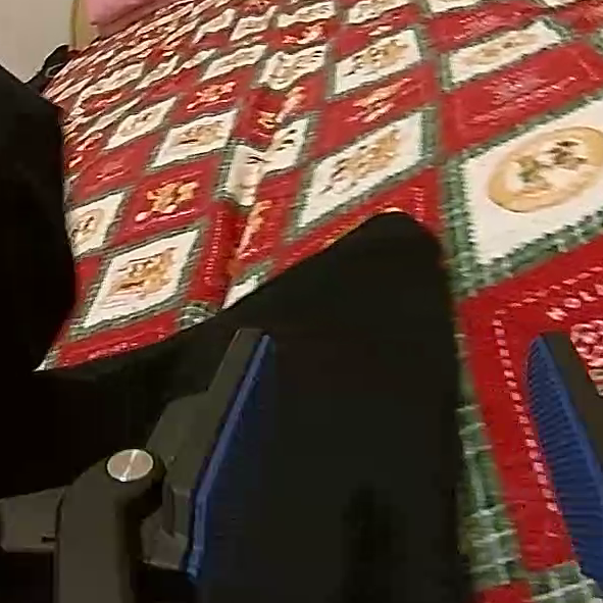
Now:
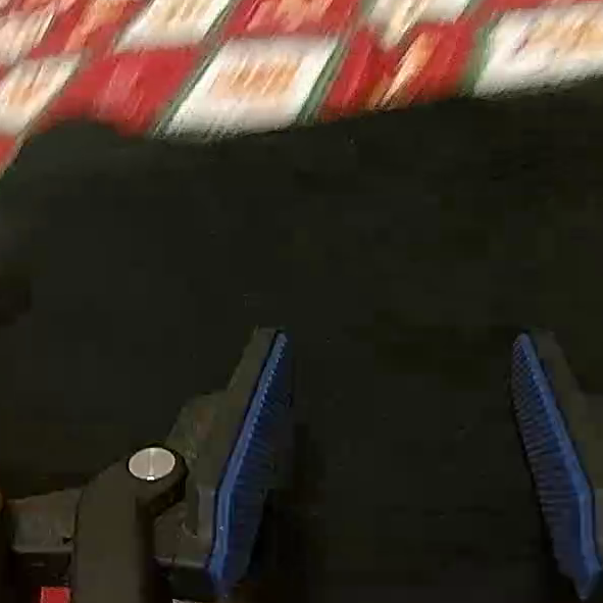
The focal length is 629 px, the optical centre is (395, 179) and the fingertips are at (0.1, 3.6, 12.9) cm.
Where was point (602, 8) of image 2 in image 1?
[404, 116]
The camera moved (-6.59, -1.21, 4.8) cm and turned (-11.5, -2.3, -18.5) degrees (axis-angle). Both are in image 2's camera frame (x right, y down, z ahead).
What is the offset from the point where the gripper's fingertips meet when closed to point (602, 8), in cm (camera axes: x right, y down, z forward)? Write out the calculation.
In image 1: (404, 116)
Lens distortion: too large to triangulate
Depth ≈ 29.8 cm
Right of the camera ≈ 10.5 cm
Down from the camera ≈ -8.6 cm
Offset = (right, down, depth) - fingertips = (10.5, -8.6, 29.8) - (0.1, 3.6, 12.9) = (10.4, -12.2, 16.9) cm
Is that point where the fingertips would close? no
